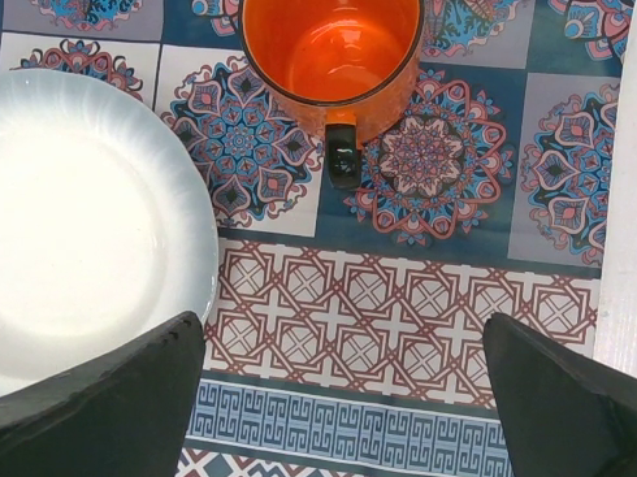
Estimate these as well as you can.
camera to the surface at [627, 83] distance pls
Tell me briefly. The surface at [627, 83] appears at a camera distance of 29.5 cm.
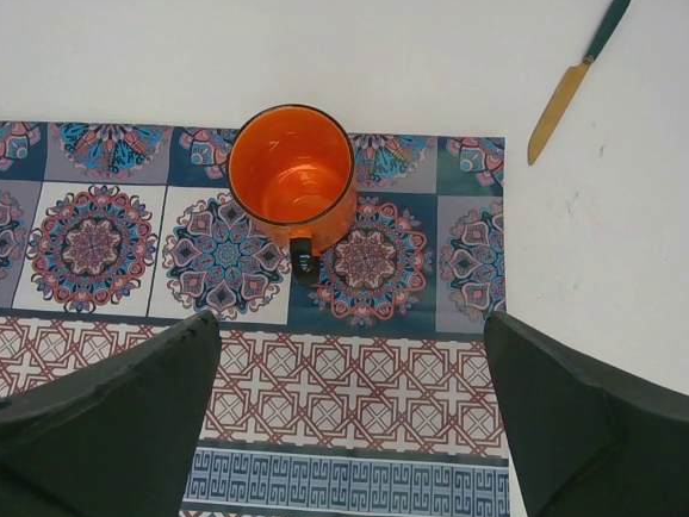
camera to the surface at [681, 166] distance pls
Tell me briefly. The surface at [681, 166] appears at a camera distance of 38.4 cm.
